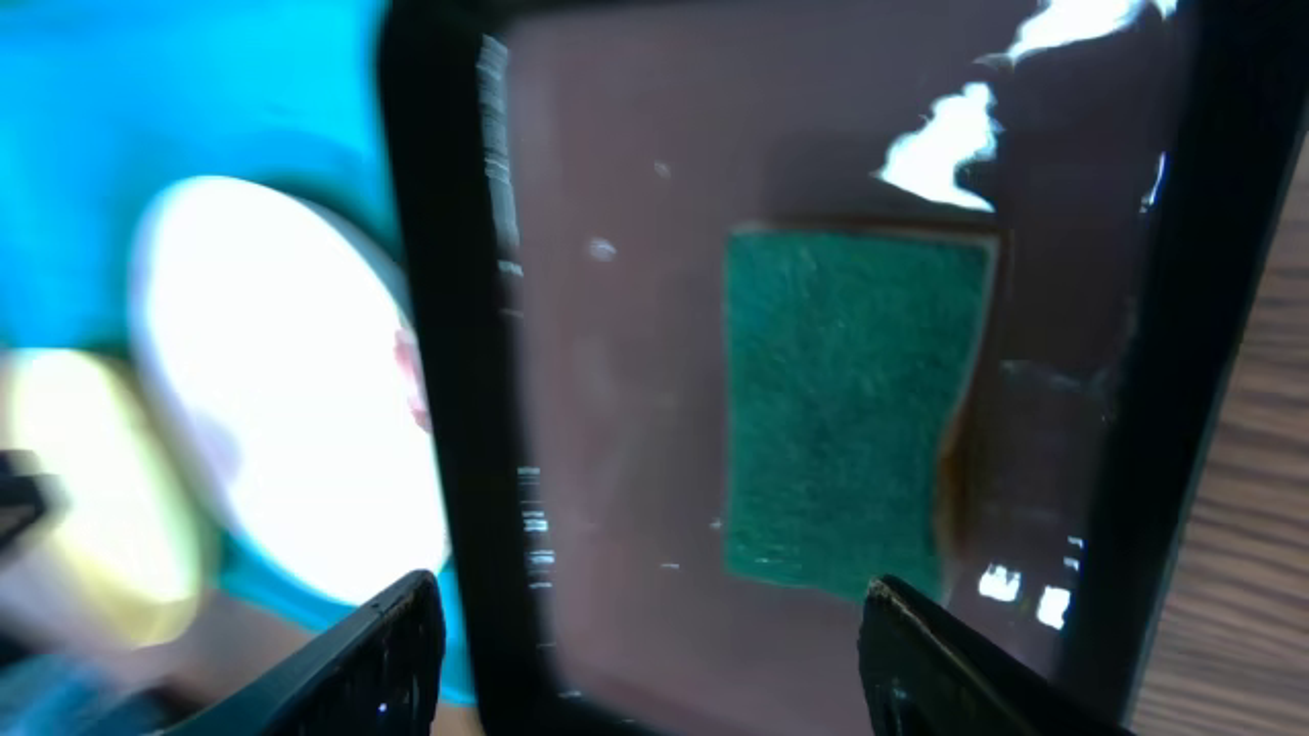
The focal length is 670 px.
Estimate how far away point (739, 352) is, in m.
0.160
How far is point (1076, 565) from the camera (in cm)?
16.3
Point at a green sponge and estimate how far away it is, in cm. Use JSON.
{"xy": [849, 409], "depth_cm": 15.4}
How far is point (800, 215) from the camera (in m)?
0.170
